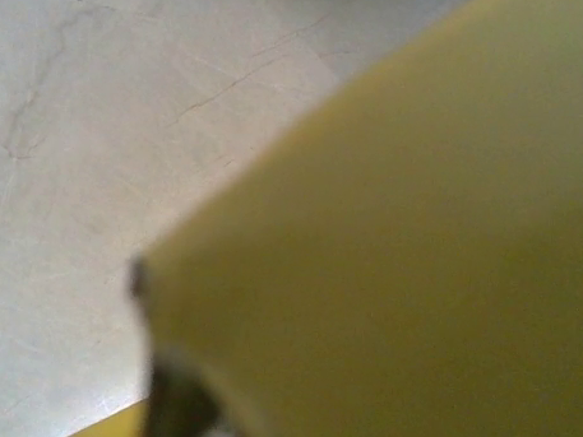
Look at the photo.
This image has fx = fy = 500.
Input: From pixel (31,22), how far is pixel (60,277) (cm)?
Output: 10.6 cm
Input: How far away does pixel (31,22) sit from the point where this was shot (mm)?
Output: 188 mm
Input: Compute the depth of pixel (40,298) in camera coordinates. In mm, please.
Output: 205 mm
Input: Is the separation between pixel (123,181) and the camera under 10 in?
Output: yes
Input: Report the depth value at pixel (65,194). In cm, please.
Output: 20.4 cm
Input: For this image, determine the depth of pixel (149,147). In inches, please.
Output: 8.7 in
